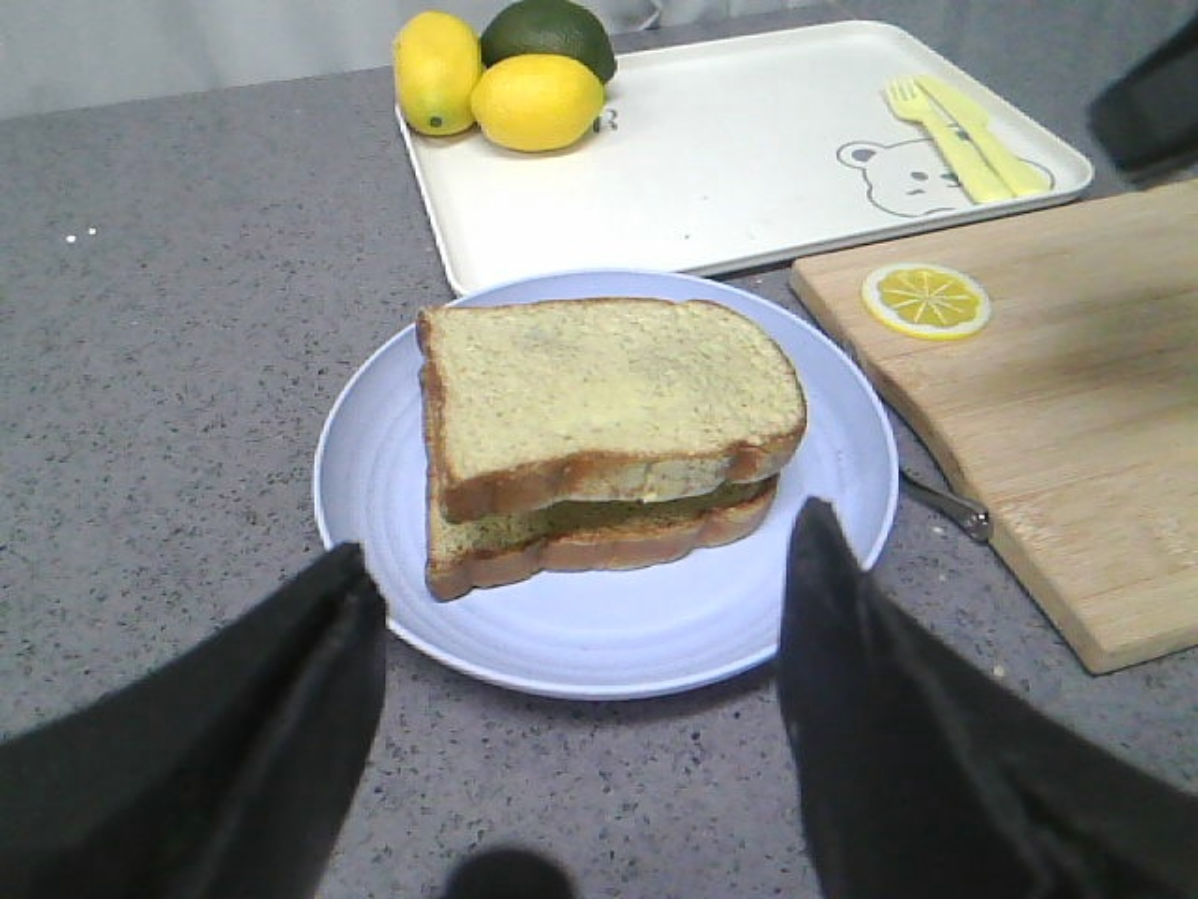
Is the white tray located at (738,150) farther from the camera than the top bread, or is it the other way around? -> white tray
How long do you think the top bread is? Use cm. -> 14.3
